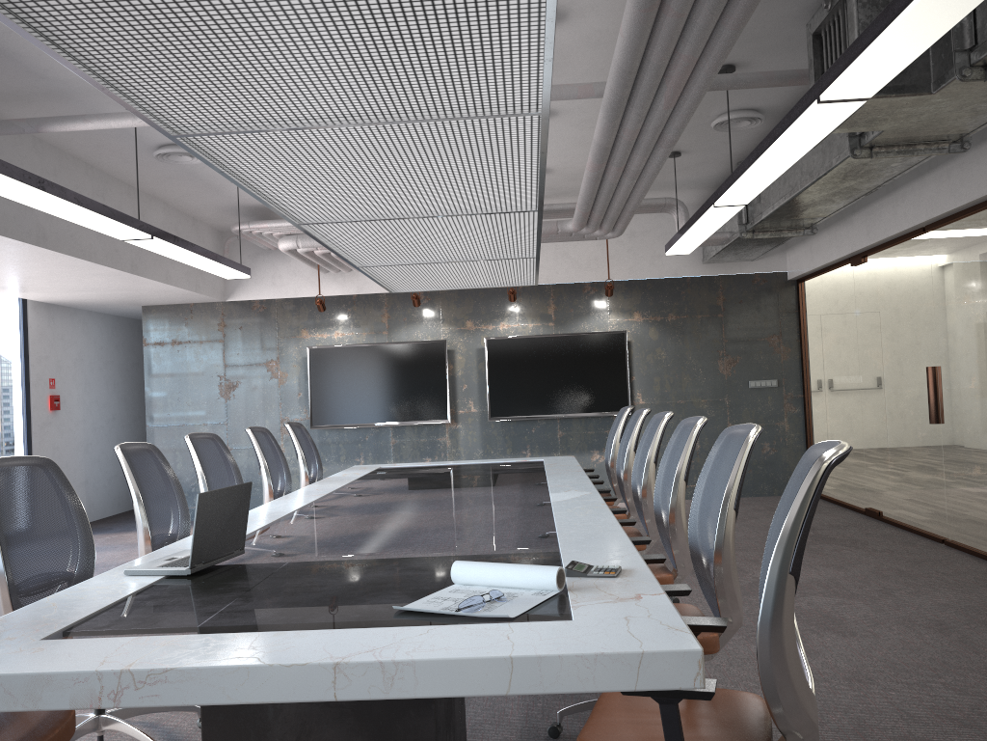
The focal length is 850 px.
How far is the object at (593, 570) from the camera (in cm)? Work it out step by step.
Opposite edges: (565, 567), (620, 572)
True span ≈ 17.2 cm
Apparent span = sqrt((620 - 565)^2 + (572 - 567)^2) = 55 px
Distance from the camera = focal length * true span / apparent span = 850 * 17.2 / 55 = 265.8 cm
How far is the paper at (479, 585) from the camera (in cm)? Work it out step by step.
Opposite edges: (394, 606), (565, 573)
True span ≈ 48.6 cm
Apparent span = sqrt((565 - 394)^2 + (606 - 573)^2) = 174 px
Distance from the camera = focal length * true span / apparent span = 850 * 48.6 / 174 = 237.4 cm
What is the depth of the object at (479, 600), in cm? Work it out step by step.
Opposite edges: (456, 611), (501, 591)
True span ≈ 13.5 cm
Apparent span = sqrt((501 - 456)^2 + (611 - 591)^2) = 49 px
Distance from the camera = focal length * true span / apparent span = 850 * 13.5 / 49 = 234.2 cm
